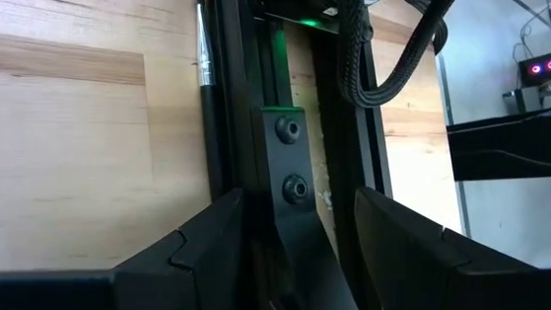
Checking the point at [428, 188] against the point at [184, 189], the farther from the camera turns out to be the point at [428, 188].
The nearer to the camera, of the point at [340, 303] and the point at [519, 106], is the point at [340, 303].
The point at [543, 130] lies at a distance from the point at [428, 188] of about 29 cm.
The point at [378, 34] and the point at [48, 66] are 17 cm apart.
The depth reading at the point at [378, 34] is 20 cm.
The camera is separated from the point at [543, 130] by 39 cm.
